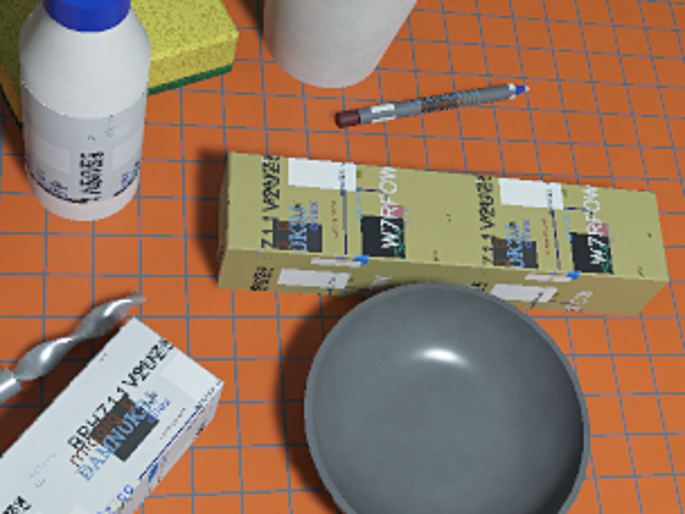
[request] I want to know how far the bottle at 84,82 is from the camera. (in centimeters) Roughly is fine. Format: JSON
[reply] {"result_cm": 43}
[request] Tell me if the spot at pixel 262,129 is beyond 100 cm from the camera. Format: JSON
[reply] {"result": false}
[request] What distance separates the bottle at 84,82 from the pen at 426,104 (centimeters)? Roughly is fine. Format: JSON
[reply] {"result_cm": 19}
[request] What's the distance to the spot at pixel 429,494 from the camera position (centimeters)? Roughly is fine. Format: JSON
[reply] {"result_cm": 49}
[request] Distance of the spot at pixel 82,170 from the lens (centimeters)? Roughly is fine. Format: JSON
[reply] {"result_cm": 48}
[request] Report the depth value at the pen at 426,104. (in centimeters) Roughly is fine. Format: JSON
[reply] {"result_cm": 57}
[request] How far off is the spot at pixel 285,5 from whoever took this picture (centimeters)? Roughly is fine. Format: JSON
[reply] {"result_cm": 53}
